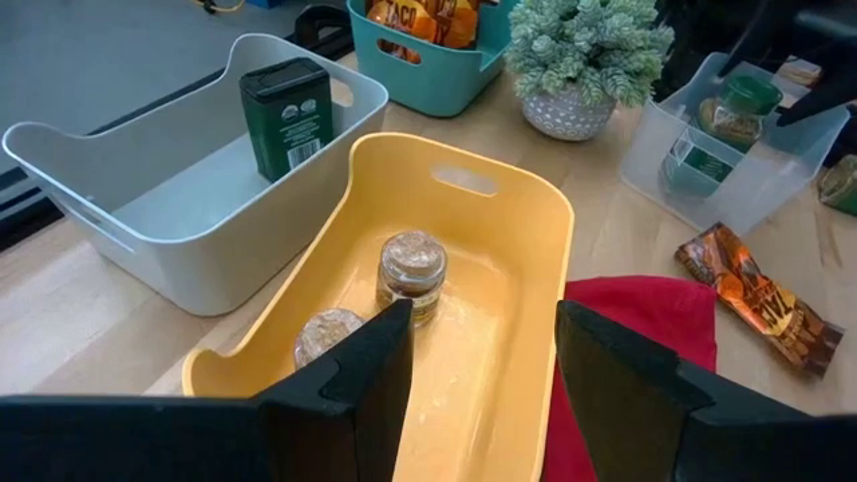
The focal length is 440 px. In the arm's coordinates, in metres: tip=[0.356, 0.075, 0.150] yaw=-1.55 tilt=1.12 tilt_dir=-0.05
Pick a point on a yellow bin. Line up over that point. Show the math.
Yellow bin: pixel (430, 188)
Where the gripper would land: below the picture
Gap right in the picture ≈ 0.003 m
Gap up in the picture ≈ 0.175 m
Picture right, in the arm's axes = (cos(yaw), sin(yaw)) = (cos(-1.55), sin(-1.55)) = (0.021, -1.000)
Picture up, in the arm's axes = (-sin(yaw), cos(yaw)) = (1.000, 0.021)
Move = gap right × picture right + gap up × picture up = 0.003 × (0.021, -1.000) + 0.175 × (1.000, 0.021) = (0.175, 0.001) m
New position = tip + move = (0.356, 0.075) + (0.175, 0.001) = (0.531, 0.076) m
Length of the move = √(0.175² + 0.001²) = 0.175 m
Lined up before the move (within 0.02 m)? 0.175 ≥ 0.02, so no
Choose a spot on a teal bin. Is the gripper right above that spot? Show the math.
Teal bin: pixel (433, 86)
Where the gripper would land: below the picture
Gap right in the picture ≈ 0.004 m
Gap up in the picture ≈ 0.330 m
Picture right, in the arm's axes = (cos(yaw), sin(yaw)) = (cos(-1.55), sin(-1.55)) = (0.021, -1.000)
Picture up, in the arm's axes = (-sin(yaw), cos(yaw)) = (1.000, 0.021)
Move = gap right × picture right + gap up × picture up = 0.004 × (0.021, -1.000) + 0.330 × (1.000, 0.021) = (0.330, 0.003) m
New position = tip + move = (0.356, 0.075) + (0.330, 0.003) = (0.686, 0.078) m
Length of the move = √(0.330² + 0.003²) = 0.330 m
Lined up (within 0.02 m)? 0.330 ≥ 0.02, so no
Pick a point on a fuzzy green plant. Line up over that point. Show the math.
Fuzzy green plant: pixel (587, 42)
Where the gripper would land: below the picture
Gap right in the picture ≈ 0.125 m
Gap up in the picture ≈ 0.312 m
Picture right, in the arm's axes = (cos(yaw), sin(yaw)) = (cos(-1.55), sin(-1.55)) = (0.021, -1.000)
Picture up, in the arm's axes = (-sin(yaw), cos(yaw)) = (1.000, 0.021)
Move = gap right × picture right + gap up × picture up = 0.125 × (0.021, -1.000) + 0.312 × (1.000, 0.021) = (0.315, -0.118) m
New position = tip + move = (0.356, 0.075) + (0.315, -0.118) = (0.671, -0.043) m
Length of the move = √(0.315² + (-0.118)²) = 0.336 m
Lined up before the move (within 0.02 m)? 0.336 ≥ 0.02, so no
